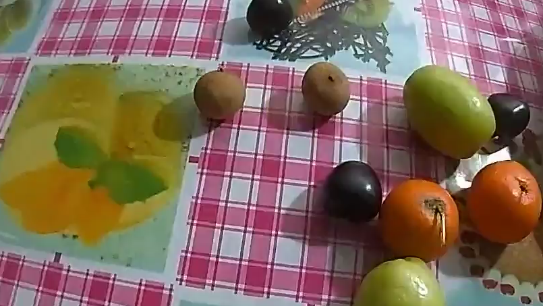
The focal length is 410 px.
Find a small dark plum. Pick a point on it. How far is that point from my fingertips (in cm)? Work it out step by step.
Where the fingertips would meet: at (215, 301), depth ≈ 13.1 cm
Small dark plum: at (353, 188), depth ≈ 17.2 cm
Forward = object depth - fingertip depth = 17.2 - 13.1 = 4.1 cm
Right of the fingertips ≈ 5.9 cm
Down from the fingertips ≈ -3.7 cm
Total distance = √(forward² + right² + down²) = √(4.1² + 5.9² + (-3.7)²) = 8.1 cm
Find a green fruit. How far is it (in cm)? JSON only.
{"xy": [450, 115], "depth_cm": 16.7}
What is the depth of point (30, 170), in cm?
21.3
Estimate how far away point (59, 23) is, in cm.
25.0
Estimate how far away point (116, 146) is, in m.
0.213
